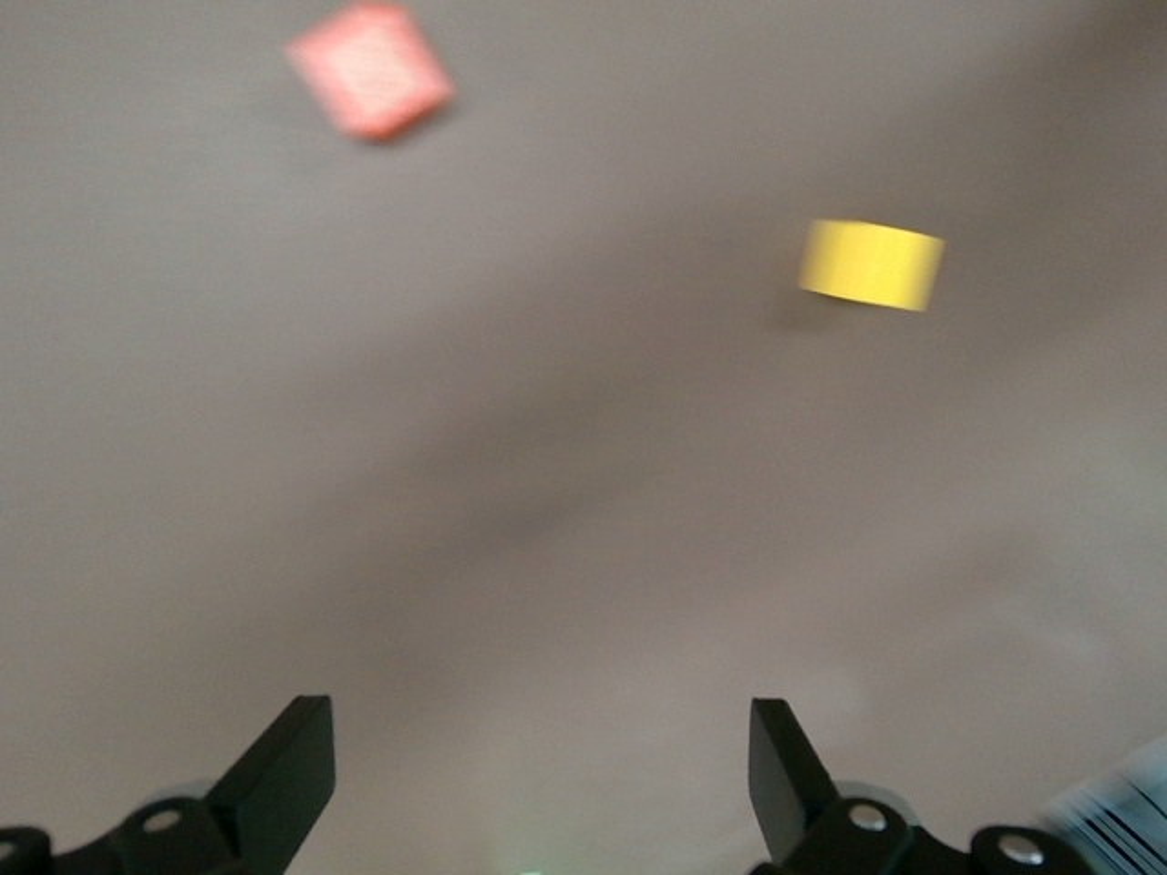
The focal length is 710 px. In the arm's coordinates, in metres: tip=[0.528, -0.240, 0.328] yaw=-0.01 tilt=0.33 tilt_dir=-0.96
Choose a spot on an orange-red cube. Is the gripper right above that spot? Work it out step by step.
Orange-red cube: at (371, 70)
Going straight down, the gripper lands at: (474, 372)
Offset right in the picture ≈ -0.042 m
Offset up in the picture ≈ 0.176 m
Picture right, in the arm's axes = (cos(yaw), sin(yaw)) = (cos(-0.01), sin(-0.01)) = (1.000, -0.010)
Picture up, in the arm's axes = (-sin(yaw), cos(yaw)) = (0.010, 1.000)
Move = offset right · picture right + offset up · picture up = -0.042 · (1.000, -0.010) + 0.176 · (0.010, 1.000) = (-0.040, 0.176) m
New position = tip + move = (0.528, -0.240) + (-0.040, 0.176) = (0.488, -0.064) m
Length of the move = √((-0.040)² + 0.176²) = 0.180 m
Lined up (within 0.02 m)? 0.180 ≥ 0.02, so no
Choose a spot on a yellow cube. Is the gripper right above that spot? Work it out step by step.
Yellow cube: at (874, 265)
Going straight down, the gripper lands at: (474, 372)
Offset right in the picture ≈ 0.267 m
Offset up in the picture ≈ 0.062 m
Picture right, in the arm's axes = (cos(yaw), sin(yaw)) = (cos(-0.01), sin(-0.01)) = (1.000, -0.010)
Picture up, in the arm's axes = (-sin(yaw), cos(yaw)) = (0.010, 1.000)
Move = offset right · picture right + offset up · picture up = 0.267 · (1.000, -0.010) + 0.062 · (0.010, 1.000) = (0.268, 0.059) m
New position = tip + move = (0.528, -0.240) + (0.268, 0.059) = (0.796, -0.181) m
Length of the move = √(0.268² + 0.059²) = 0.274 m
Lined up (within 0.02 m)? 0.274 ≥ 0.02, so no
